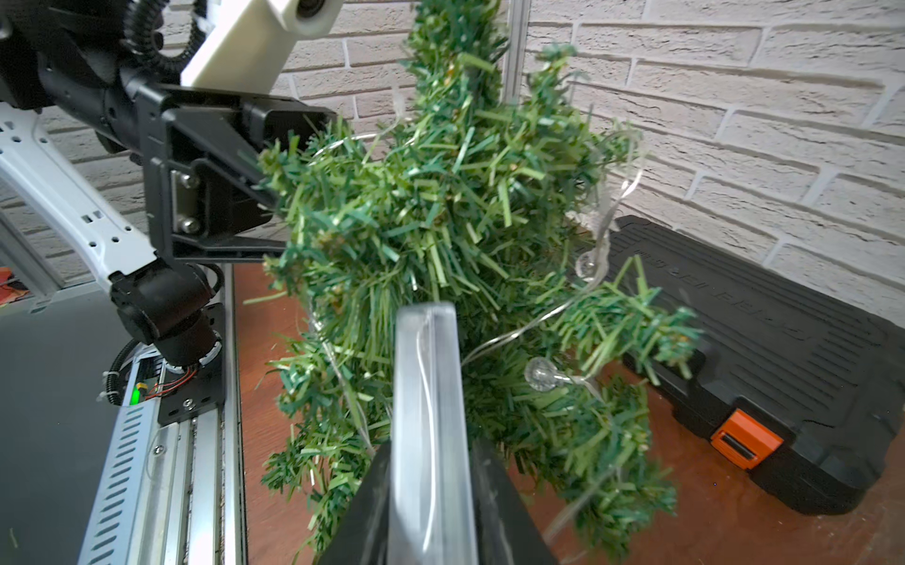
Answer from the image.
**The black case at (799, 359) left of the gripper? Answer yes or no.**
No

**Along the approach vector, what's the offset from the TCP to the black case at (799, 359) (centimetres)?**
20.1 cm

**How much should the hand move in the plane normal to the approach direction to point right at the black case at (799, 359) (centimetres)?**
Right by 37.8 cm / down by 13.2 cm

